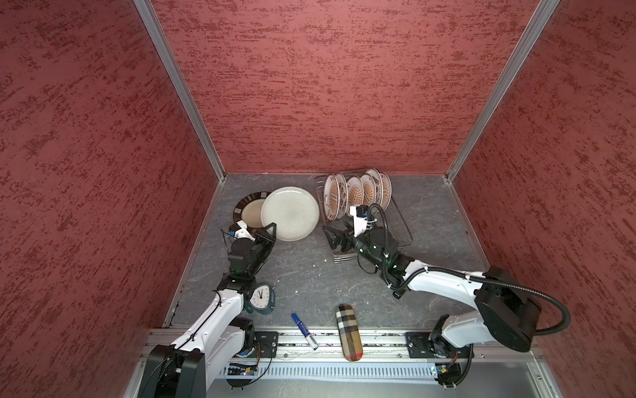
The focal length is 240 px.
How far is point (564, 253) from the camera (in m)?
0.68
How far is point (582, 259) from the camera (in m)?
0.63
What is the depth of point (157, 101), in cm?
80.6
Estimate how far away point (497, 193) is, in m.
0.95
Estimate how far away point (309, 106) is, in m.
0.99
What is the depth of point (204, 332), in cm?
47.1
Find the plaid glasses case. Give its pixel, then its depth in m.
(350, 337), 0.735 m
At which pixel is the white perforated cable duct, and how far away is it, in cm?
(266, 370), 70.6 cm
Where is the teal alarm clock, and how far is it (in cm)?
(271, 308), 79.6 cm
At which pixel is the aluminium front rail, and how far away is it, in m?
(374, 344), 0.765 m
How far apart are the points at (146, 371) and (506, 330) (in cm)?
64.0
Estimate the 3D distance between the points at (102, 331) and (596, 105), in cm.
136.9
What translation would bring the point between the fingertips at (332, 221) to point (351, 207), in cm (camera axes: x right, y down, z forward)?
5.4, -5.1, -8.4
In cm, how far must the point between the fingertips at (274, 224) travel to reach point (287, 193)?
12.7
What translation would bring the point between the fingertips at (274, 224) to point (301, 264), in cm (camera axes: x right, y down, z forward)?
8.6, 16.5, 9.0
